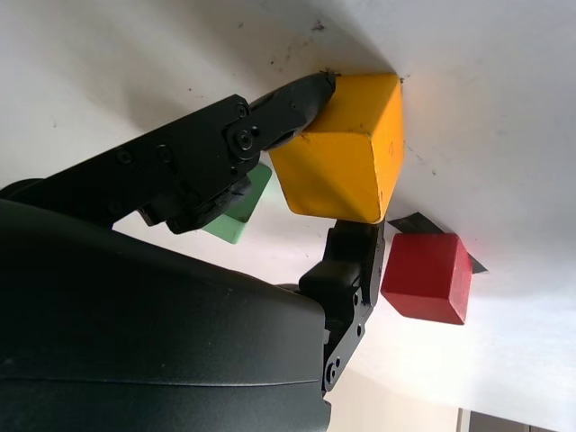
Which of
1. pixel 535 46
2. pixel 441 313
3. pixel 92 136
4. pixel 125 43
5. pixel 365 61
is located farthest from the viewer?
pixel 92 136

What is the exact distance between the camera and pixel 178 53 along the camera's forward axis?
7.49 inches

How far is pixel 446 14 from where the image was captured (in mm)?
130

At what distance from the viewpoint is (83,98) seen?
25.8 centimetres

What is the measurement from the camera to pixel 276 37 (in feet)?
0.531

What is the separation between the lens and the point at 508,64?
5.42 inches

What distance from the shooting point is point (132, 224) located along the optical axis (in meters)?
0.464

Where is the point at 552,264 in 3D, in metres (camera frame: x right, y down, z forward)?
(0.170, 0.031, 0.232)

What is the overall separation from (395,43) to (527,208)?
123mm

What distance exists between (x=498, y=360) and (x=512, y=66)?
0.414 m

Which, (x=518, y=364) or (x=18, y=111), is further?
(x=518, y=364)

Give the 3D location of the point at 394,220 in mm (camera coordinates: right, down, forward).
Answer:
(70, 2, 252)

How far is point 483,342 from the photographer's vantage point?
396 millimetres

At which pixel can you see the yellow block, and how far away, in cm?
(346, 157), 12.6 cm

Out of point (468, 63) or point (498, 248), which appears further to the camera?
point (498, 248)

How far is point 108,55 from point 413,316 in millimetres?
267

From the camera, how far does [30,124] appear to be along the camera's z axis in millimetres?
328

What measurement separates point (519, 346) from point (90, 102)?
46.1 centimetres
